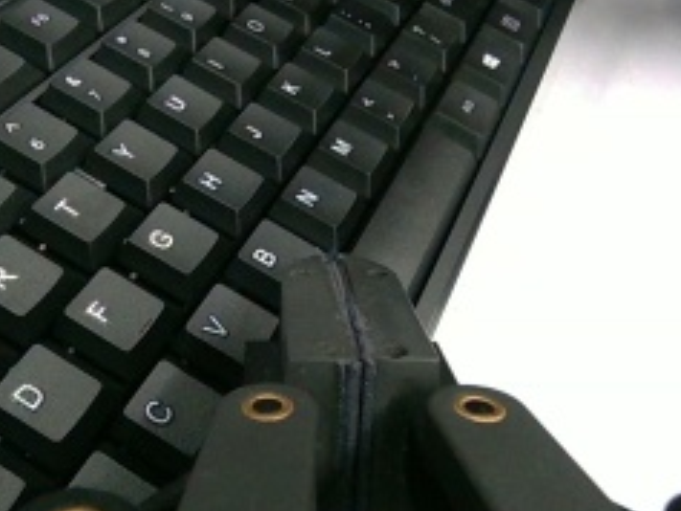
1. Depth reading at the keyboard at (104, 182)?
Approximately 0.128 meters.
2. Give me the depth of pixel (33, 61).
Approximately 0.141 meters.
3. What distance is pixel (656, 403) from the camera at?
Approximately 0.156 meters.
